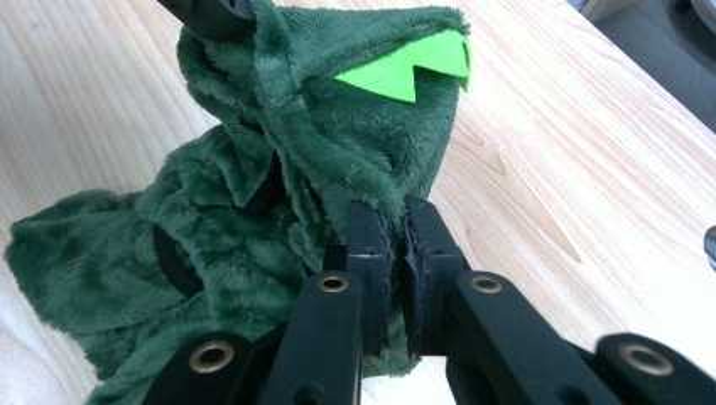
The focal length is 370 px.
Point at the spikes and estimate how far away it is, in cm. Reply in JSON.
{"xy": [409, 68], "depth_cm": 9.2}
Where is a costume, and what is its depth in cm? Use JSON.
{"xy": [186, 253], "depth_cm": 17.2}
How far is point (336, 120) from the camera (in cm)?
9.4
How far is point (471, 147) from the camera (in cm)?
25.3
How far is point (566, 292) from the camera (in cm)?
21.9
